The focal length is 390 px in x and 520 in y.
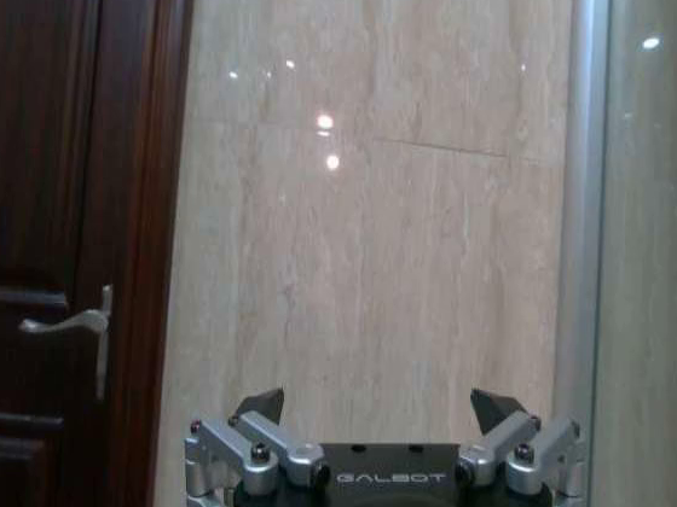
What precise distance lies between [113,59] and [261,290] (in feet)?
1.209

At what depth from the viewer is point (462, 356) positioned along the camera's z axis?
469 millimetres

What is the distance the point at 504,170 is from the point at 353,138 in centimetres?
19.1

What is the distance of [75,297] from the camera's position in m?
0.581

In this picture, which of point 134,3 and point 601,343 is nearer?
point 601,343

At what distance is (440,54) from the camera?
494mm

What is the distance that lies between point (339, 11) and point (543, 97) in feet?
0.890

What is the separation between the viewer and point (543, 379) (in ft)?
1.517

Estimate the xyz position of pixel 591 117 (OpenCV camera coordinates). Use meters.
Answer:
(0.303, -0.122, 0.455)

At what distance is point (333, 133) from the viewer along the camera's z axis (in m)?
0.492

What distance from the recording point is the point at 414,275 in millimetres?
477

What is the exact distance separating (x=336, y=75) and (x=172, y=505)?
1.446ft

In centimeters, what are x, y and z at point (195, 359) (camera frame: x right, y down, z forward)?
(-17.3, 9.6, 47.9)

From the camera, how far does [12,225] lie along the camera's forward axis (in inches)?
23.36

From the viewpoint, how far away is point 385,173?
486mm

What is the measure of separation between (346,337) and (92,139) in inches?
17.33

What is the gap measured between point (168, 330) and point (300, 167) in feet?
0.717

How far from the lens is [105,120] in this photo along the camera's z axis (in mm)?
598

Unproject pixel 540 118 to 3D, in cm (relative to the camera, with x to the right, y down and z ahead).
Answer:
(25.6, -12.8, 48.5)
